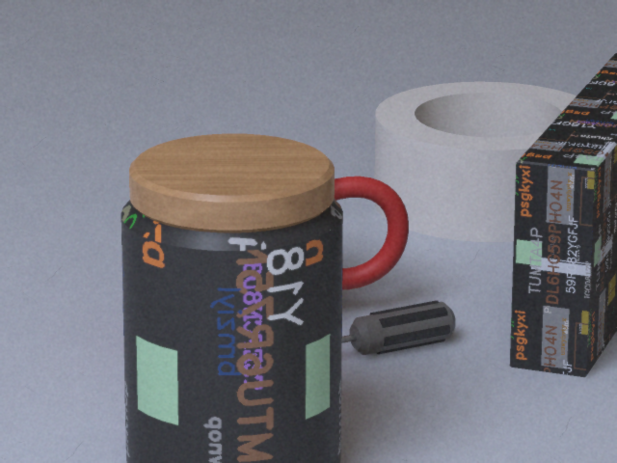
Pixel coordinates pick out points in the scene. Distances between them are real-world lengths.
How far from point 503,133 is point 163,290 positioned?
17.02 inches

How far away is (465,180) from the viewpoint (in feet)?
4.354

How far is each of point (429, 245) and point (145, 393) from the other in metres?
0.319

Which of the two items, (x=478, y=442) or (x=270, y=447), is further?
(x=478, y=442)

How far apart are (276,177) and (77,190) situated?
15.68 inches

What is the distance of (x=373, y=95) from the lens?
156.7 cm

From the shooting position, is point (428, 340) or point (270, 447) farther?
point (428, 340)

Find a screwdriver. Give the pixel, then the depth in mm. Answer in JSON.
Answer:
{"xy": [401, 328], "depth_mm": 1195}

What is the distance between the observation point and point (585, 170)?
3.752 ft

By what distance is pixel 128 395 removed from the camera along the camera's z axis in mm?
1057

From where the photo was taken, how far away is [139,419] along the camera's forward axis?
1050 mm

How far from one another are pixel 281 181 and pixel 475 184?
32.1 cm

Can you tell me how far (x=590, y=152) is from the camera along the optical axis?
1.163 metres

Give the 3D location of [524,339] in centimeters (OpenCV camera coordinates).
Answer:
(9.4, 4.7, 117.8)

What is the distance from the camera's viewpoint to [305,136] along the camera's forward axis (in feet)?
4.905

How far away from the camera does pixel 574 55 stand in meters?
1.648

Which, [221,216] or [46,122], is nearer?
[221,216]

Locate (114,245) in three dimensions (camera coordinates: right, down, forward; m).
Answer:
(-0.096, 0.007, 1.330)
